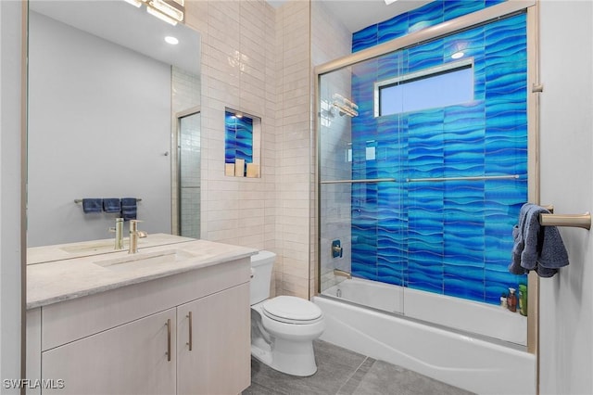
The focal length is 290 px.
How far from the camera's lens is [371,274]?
2641mm

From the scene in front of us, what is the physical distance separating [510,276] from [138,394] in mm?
2492

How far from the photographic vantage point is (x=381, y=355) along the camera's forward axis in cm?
209

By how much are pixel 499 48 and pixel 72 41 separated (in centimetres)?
283

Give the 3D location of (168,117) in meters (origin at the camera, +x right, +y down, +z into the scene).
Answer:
(-0.83, -0.52, 1.87)

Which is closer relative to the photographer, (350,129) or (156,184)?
(156,184)

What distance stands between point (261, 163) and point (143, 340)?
171 centimetres

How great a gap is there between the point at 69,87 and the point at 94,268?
0.91 metres

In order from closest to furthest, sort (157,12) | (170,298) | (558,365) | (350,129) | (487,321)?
(558,365), (170,298), (157,12), (487,321), (350,129)

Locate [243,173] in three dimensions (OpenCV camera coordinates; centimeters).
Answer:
(-45, -20, 243)

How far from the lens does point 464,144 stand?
243 cm

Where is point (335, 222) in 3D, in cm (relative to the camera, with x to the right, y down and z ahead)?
(36, 24, 266)

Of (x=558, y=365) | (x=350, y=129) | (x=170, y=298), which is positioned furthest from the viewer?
(x=350, y=129)

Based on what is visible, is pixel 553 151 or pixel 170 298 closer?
pixel 553 151

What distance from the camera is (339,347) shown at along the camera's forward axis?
7.48 feet

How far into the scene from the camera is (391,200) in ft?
8.25

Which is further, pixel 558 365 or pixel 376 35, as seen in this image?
pixel 376 35

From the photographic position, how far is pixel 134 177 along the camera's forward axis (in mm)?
1703

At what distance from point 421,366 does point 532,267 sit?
1.60 m

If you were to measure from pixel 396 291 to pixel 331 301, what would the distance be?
555 millimetres

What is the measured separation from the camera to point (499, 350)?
169 cm

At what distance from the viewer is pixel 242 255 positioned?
5.11 feet

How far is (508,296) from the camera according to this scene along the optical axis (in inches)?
84.7
